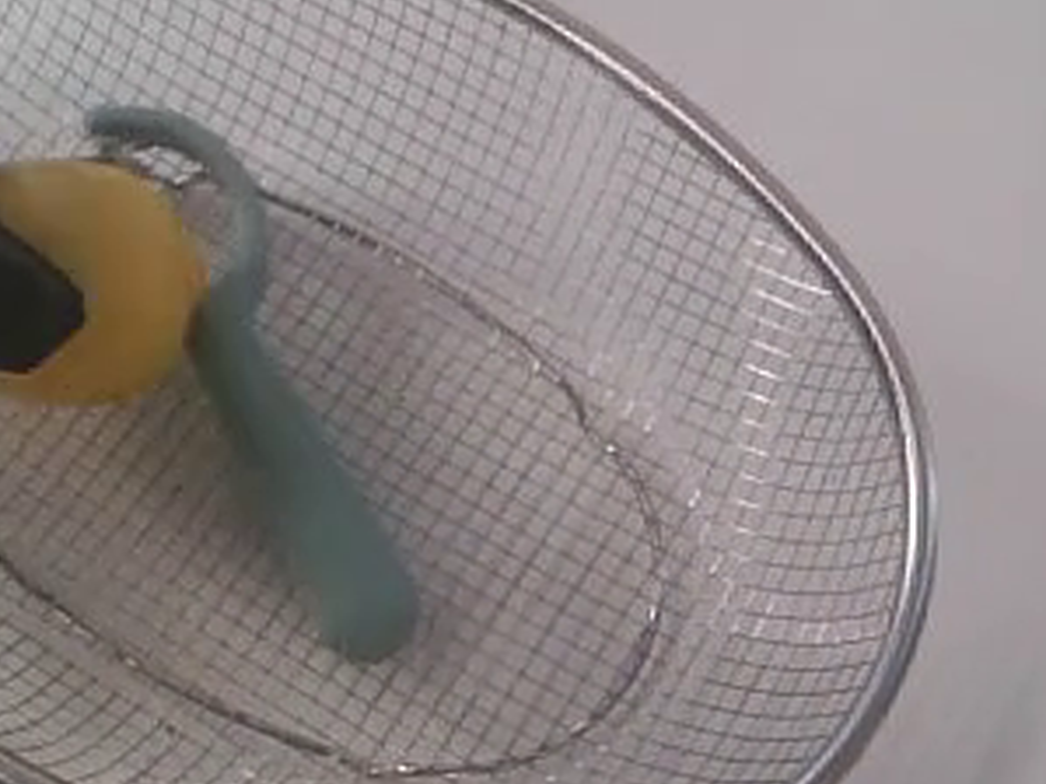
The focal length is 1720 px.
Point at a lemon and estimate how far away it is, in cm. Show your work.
Location: (117, 236)
Endpoints: (83, 162), (97, 400)
Size in the image = √((97 − 83)² + (400 − 162)²) = 238 px
True size ≈ 5.1 cm
Distance = focal length × true size ÷ size in the image = 1720 × 5.1 ÷ 238 = 36.9 cm
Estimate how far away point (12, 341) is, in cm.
33.4
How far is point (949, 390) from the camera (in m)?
0.431
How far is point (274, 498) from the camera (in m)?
0.411
